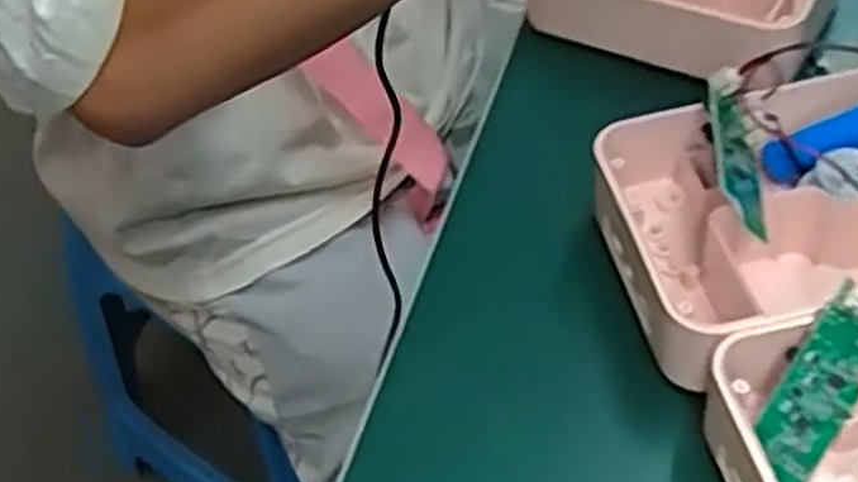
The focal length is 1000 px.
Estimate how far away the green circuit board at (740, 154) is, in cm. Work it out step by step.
Opposite edges: (731, 67), (757, 238)
Physical size ≈ 6.1 cm
Size in the image = √((757 - 731)² + (238 - 67)²) = 173 px
Distance from the camera = focal length · physical size / size in the image = 1000 · 6.1 / 173 = 35.3 cm
